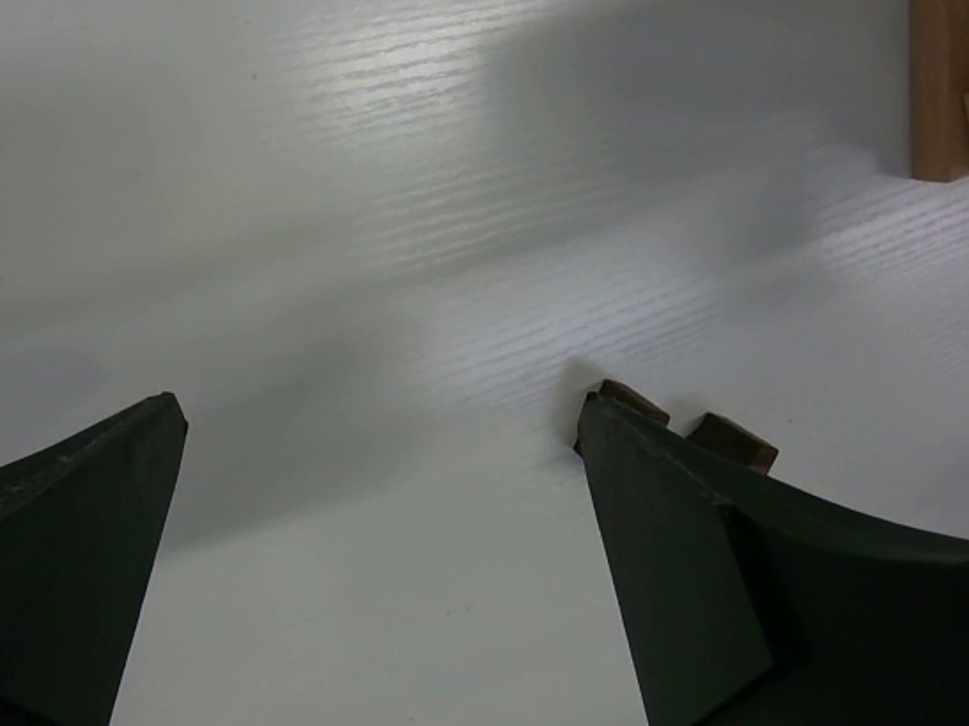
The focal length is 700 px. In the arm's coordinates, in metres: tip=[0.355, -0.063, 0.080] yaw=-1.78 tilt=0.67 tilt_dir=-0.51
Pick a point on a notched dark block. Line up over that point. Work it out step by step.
Notched dark block: at (727, 440)
Where the gripper would land: (333, 333)
Error right in the picture ≈ 0.142 m
Error up in the picture ≈ -0.048 m
Picture right, in the arm's axes = (cos(yaw), sin(yaw)) = (cos(-1.78), sin(-1.78)) = (-0.208, -0.978)
Picture up, in the arm's axes = (-sin(yaw), cos(yaw)) = (0.978, -0.208)
Move = error right × picture right + error up × picture up = 0.142 × (-0.208, -0.978) + (-0.048) × (0.978, -0.208) = (-0.076, -0.129) m
New position = tip + move = (0.355, -0.063) + (-0.076, -0.129) = (0.279, -0.192) m
Distance to move = √((-0.076)² + (-0.129)²) = 0.150 m
Lined up before the move (within 0.02 m)? 0.150 ≥ 0.02, so no
